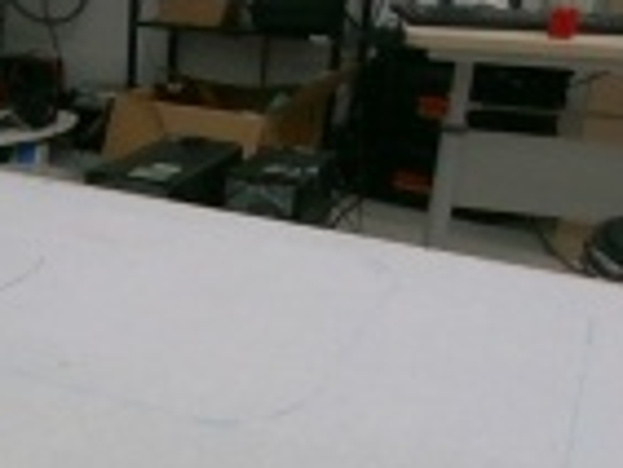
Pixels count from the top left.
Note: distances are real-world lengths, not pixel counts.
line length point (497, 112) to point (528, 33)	1.20 m
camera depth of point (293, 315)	0.35 m
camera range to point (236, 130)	2.58 m
